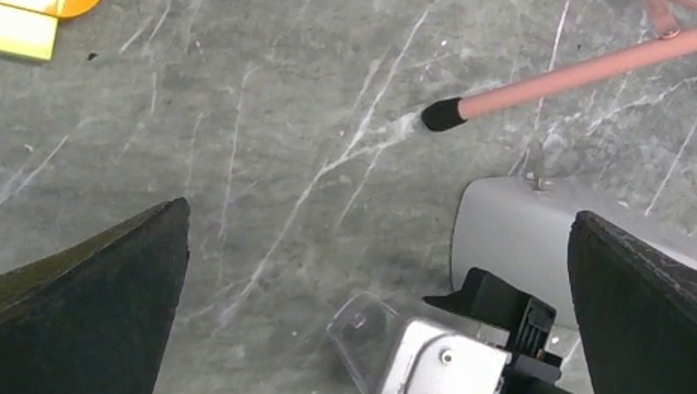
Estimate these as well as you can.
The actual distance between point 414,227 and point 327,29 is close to 14.5 centimeters.
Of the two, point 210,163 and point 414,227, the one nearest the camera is point 210,163.
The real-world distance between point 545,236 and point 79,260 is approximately 32.8 centimeters.
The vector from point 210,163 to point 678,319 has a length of 30.6 centimeters.
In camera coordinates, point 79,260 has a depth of 10.8 centimeters.
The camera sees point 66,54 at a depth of 32.2 centimeters.
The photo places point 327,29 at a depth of 38.4 centimeters.
